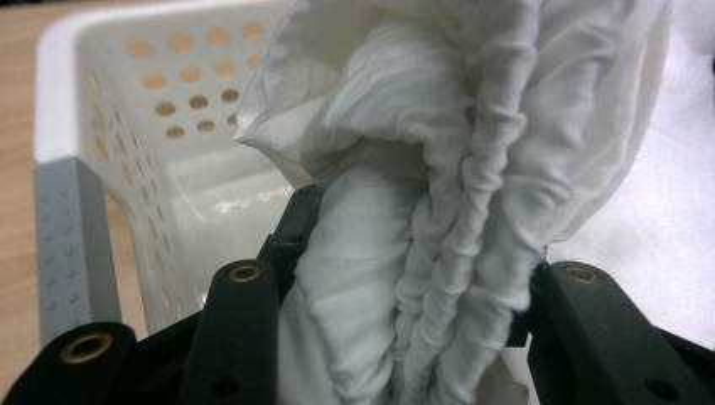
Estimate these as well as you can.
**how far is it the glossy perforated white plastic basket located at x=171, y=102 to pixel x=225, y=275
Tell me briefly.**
Somewhere around 5.0 in.

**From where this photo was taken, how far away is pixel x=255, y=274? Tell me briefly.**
2.9 in, roughly.

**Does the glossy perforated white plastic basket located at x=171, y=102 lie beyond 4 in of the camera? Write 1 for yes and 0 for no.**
1

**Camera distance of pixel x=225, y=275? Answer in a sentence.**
Its depth is about 2.8 in.

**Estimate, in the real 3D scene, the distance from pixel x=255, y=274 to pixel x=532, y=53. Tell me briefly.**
About 2.4 in apart.

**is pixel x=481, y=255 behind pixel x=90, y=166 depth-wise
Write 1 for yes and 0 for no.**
0

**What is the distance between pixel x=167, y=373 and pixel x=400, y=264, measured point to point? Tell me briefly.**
Roughly 1.8 in.

